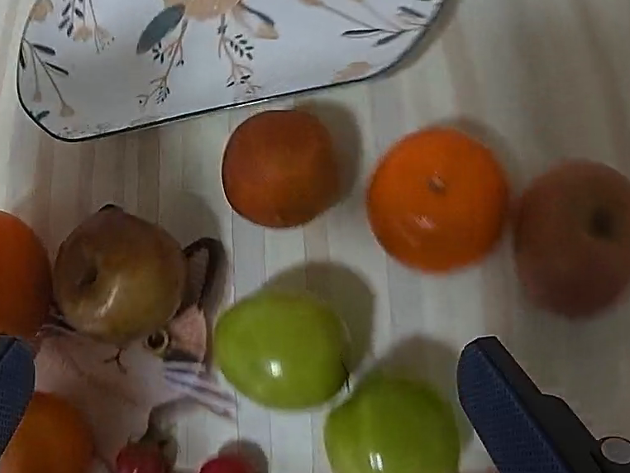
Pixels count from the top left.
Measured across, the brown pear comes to 2.5 in.
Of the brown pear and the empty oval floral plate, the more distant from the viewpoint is the empty oval floral plate.
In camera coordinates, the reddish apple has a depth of 6.0 in.
